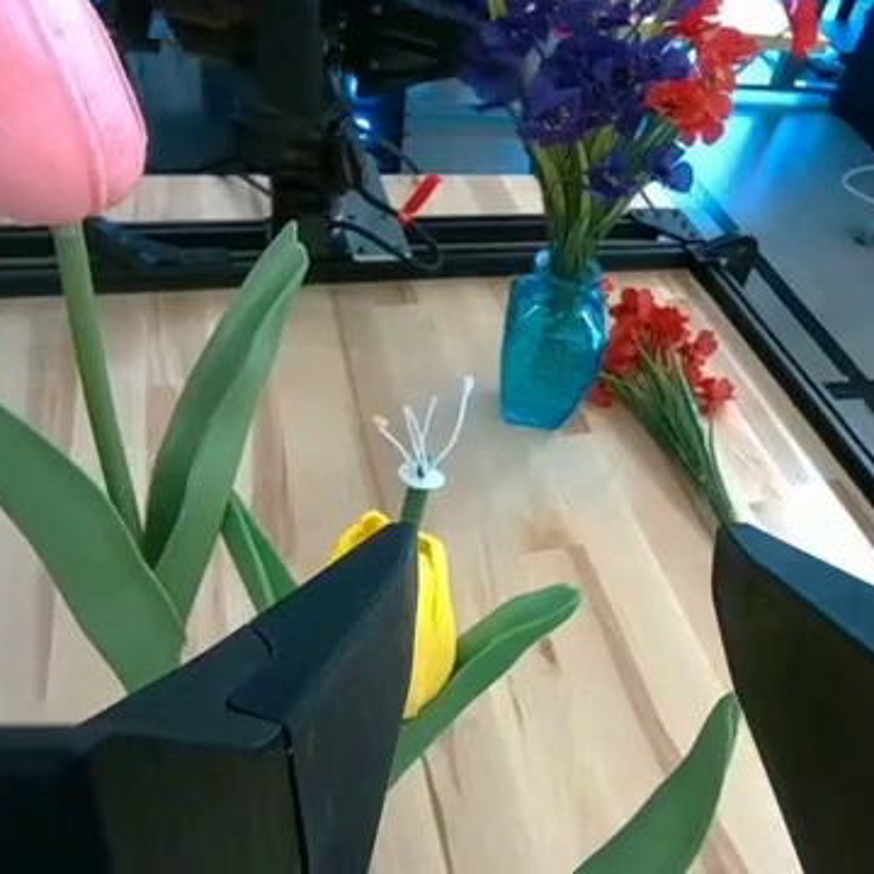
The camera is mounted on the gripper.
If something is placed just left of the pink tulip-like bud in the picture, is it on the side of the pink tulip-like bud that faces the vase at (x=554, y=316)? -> no
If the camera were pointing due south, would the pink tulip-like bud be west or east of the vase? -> east
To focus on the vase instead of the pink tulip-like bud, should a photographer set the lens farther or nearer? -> farther
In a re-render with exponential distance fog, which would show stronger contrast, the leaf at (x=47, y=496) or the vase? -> the leaf
